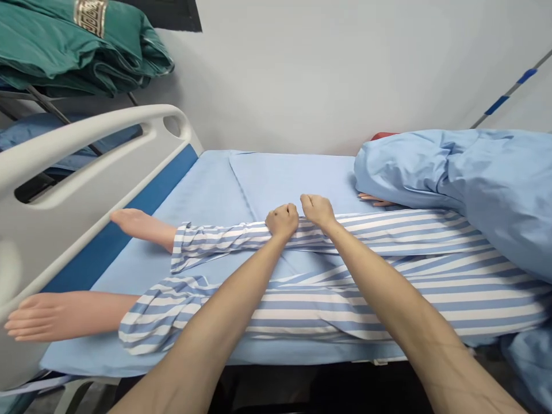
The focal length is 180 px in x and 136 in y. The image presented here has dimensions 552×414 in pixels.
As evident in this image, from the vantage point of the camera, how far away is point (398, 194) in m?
0.501

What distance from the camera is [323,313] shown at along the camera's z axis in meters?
0.286

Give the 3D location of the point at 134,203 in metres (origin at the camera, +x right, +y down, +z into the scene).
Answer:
(-0.366, -0.014, 0.523)

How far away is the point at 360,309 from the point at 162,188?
679 millimetres

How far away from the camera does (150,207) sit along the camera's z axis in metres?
0.578

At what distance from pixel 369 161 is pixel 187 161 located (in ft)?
2.259

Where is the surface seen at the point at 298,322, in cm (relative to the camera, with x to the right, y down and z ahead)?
(3.8, 24.5, 28.5)

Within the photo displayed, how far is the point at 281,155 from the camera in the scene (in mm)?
857

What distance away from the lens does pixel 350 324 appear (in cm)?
27.8

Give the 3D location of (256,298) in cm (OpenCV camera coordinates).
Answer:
(-2.5, 16.8, 25.4)

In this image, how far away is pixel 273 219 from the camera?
0.405 meters

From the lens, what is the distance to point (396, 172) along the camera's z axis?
0.465m

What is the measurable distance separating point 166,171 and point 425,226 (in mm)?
806

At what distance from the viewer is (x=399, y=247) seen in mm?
409

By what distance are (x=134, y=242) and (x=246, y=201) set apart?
0.321 meters

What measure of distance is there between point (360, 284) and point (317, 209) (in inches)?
7.19

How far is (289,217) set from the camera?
39.2 centimetres

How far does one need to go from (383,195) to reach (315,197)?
0.324 meters
